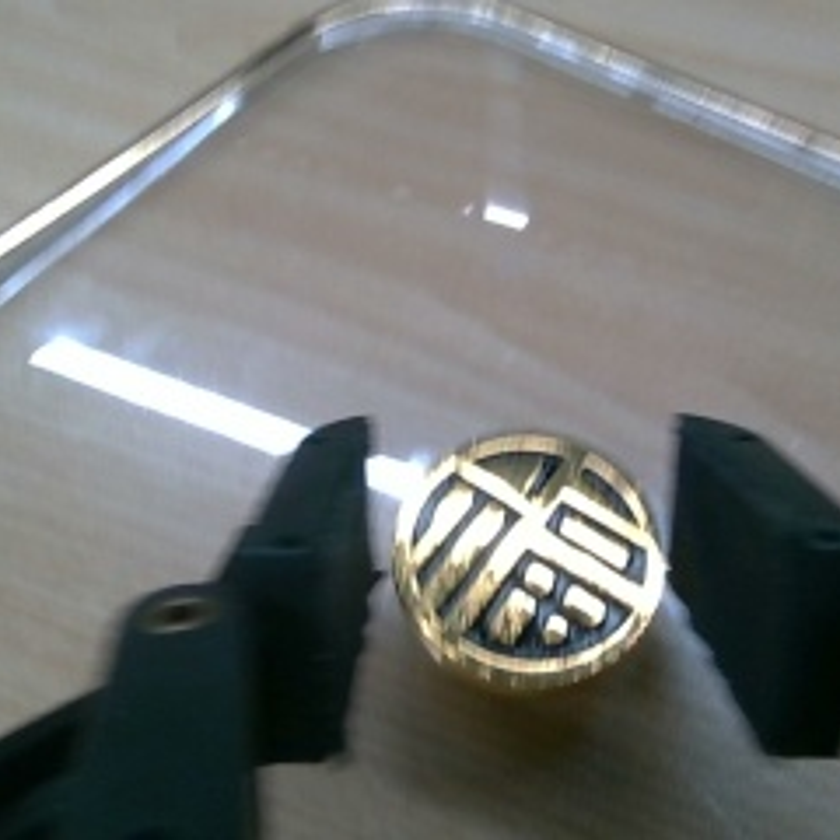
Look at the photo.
Input: Report the depth value at the gold-and-black disc seen at column 526, row 565. Report lengths in cm. Tell me briefly.
Output: Roughly 9.0 cm.
Input: Any idea how wide the gold-and-black disc seen at column 526, row 565 is in cm? Tell me briefly.
Output: 3.1 cm or so.
